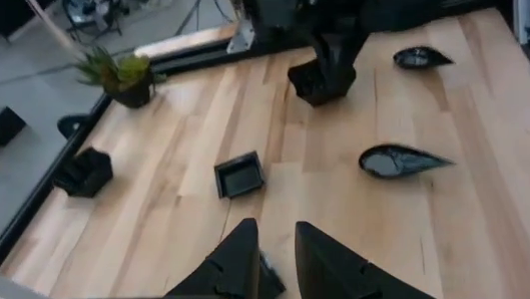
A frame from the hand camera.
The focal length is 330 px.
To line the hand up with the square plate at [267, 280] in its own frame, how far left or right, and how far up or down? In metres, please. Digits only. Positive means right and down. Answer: (0.007, 0.149)
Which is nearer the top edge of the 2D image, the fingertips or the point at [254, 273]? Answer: the fingertips
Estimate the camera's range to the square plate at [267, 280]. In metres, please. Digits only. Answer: 0.319
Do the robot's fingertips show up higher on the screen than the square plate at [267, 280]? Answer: yes
